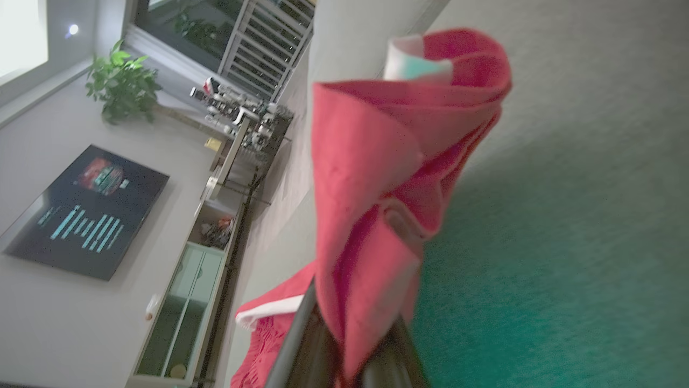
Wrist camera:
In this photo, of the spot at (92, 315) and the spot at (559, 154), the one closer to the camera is the spot at (559, 154).
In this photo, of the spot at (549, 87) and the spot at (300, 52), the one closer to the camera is the spot at (549, 87).
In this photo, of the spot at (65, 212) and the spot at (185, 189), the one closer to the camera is the spot at (65, 212).
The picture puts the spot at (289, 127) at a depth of 9.7 feet.
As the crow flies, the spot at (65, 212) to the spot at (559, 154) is 10.0 feet.
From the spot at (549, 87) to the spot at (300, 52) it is 13.9 feet.
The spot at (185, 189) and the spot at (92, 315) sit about 4.7 feet from each other.
